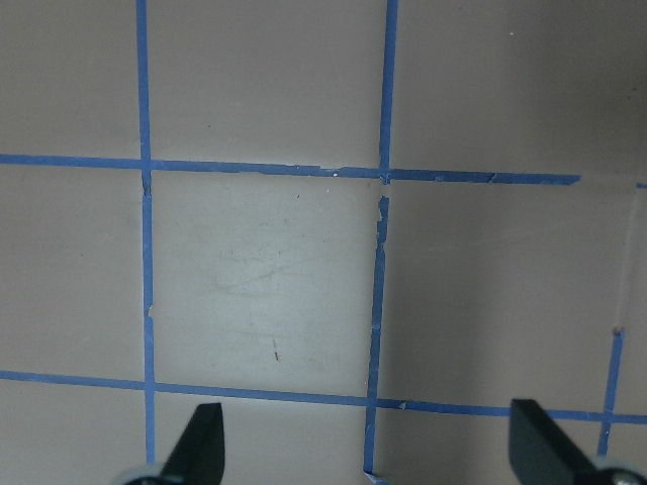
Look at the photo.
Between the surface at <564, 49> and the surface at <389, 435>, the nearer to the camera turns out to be the surface at <564, 49>.
